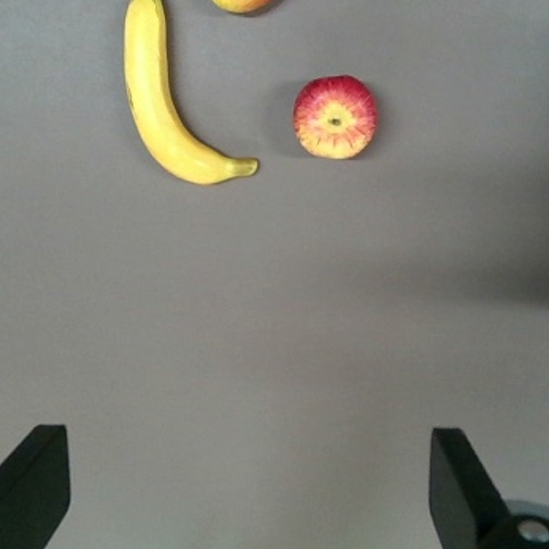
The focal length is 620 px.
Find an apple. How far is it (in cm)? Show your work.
Position in the image: (334, 108)
Opposite edges: (294, 116), (376, 116)
Span in pixels = 376 - 294 = 82 px
Actual span: about 7.1 cm
Depth = focal length * actual span / span in pixels = 620 * 7.1 / 82 = 53.7 cm
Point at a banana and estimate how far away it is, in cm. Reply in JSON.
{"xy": [189, 157], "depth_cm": 56.7}
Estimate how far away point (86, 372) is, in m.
0.654
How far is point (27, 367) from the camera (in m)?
0.656
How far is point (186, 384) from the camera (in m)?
0.652
